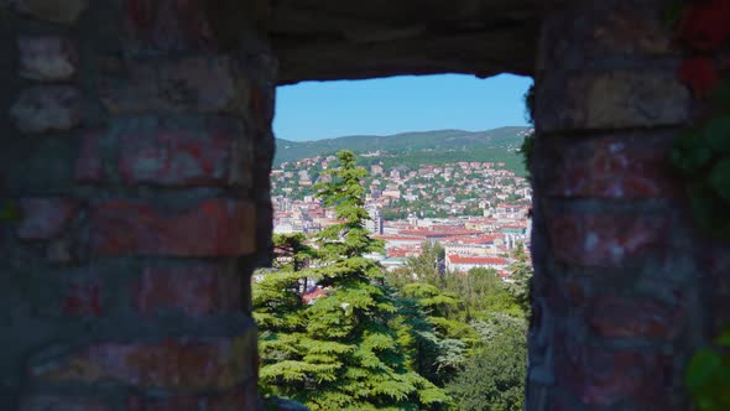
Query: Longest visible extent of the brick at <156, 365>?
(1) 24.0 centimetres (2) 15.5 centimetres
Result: 1
